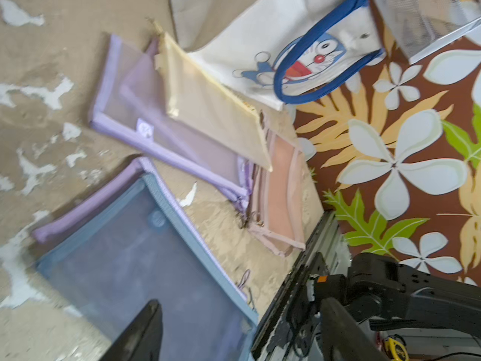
Would someone who claims the purple pouch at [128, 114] lies left of the image centre be mistaken?
no
If the arm reached for the image centre instead of the purple pouch, which way would it be off from the purple pouch, right or left?
right
